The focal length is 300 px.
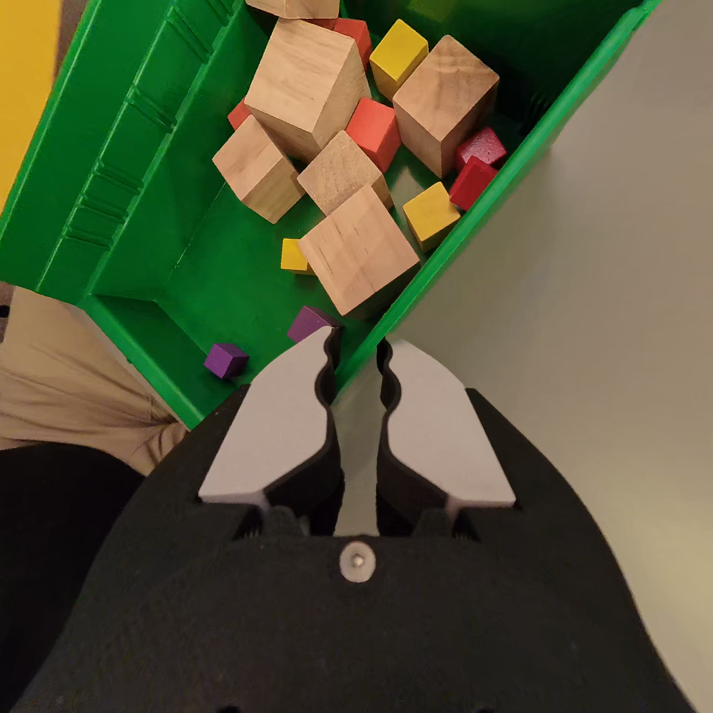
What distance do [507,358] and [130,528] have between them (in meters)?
0.194

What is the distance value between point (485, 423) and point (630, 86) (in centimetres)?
22.0

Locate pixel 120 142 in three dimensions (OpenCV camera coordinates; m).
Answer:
(-0.134, -0.122, 0.170)

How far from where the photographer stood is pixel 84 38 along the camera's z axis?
0.137m

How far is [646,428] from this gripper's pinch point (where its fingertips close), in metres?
0.172

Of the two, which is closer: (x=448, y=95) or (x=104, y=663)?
(x=104, y=663)

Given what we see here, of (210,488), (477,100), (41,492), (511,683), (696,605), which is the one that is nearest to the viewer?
(511,683)

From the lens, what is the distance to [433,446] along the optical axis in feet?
0.242

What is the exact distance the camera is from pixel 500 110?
169mm

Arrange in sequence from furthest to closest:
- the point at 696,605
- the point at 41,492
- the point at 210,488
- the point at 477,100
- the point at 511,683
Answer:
the point at 41,492 → the point at 696,605 → the point at 477,100 → the point at 210,488 → the point at 511,683

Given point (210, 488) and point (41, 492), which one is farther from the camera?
point (41, 492)

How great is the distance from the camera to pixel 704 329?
0.524ft

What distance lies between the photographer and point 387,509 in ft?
0.698

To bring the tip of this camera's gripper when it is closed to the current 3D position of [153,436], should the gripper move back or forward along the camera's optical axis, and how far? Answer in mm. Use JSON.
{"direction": "forward", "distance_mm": 210}

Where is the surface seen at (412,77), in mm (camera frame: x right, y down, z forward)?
(29, -143, 153)

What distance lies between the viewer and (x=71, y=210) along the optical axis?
0.176 meters

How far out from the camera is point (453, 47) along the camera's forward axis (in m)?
0.146

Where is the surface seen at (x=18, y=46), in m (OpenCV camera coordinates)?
(-0.260, -0.238, 0.230)

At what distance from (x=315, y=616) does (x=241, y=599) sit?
0.038ft

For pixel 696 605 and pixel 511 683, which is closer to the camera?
pixel 511 683

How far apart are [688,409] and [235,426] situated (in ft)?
0.751

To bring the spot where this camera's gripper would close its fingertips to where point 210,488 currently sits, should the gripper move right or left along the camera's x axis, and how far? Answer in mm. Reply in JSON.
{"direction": "left", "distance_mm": 32}

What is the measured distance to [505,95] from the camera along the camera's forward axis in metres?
0.159

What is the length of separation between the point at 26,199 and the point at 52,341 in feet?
0.843

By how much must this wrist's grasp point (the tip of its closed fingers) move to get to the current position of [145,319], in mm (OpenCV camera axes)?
(-162, -19, 86)

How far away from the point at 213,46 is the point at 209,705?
0.877ft

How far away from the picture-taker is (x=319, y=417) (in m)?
0.082
